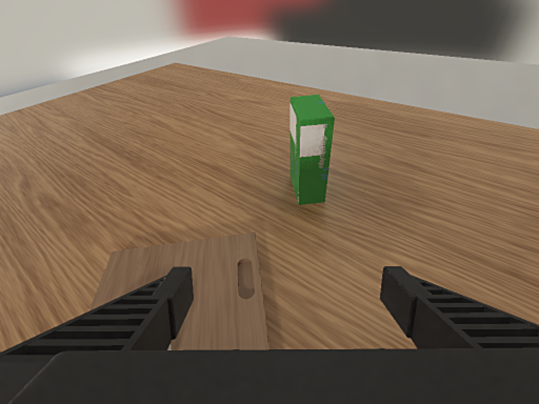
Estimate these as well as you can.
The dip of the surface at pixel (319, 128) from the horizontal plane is 90°.
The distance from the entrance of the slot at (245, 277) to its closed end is 0.2in.
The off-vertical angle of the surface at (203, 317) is 90°.
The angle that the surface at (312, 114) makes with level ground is 2°.
